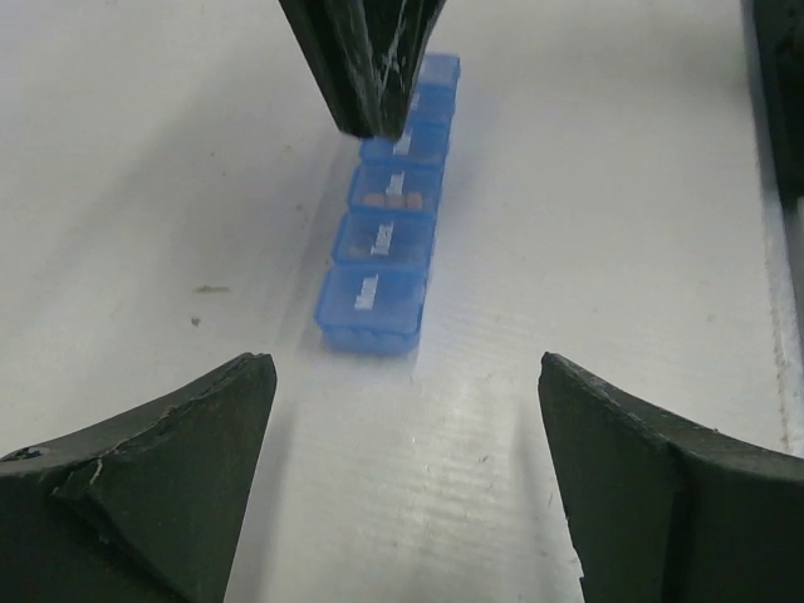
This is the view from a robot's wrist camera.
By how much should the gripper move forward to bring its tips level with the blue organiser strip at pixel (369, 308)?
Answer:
Around 3.4 centimeters.
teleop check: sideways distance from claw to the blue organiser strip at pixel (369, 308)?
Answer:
Left 1.3 centimeters.
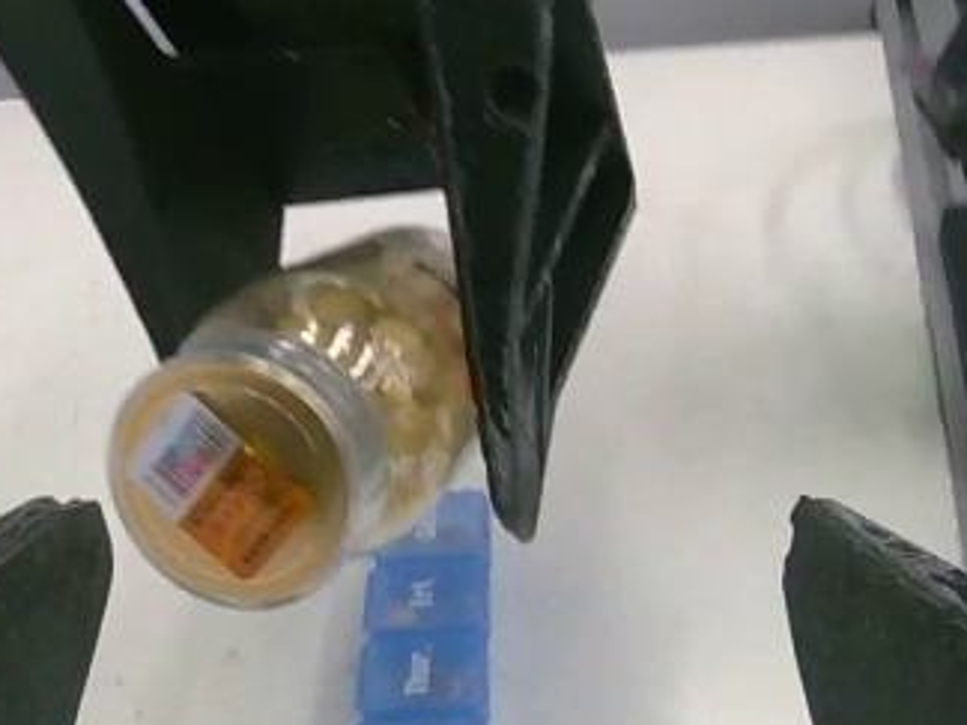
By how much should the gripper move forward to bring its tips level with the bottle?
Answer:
Around 1.9 centimeters.
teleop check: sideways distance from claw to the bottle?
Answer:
Left 1.9 centimeters.
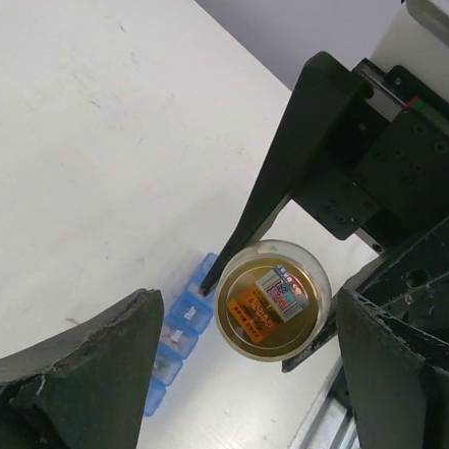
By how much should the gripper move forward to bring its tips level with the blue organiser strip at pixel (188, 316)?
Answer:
Around 11.3 centimeters.
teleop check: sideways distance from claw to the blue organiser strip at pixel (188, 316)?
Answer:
Left 5.7 centimeters.
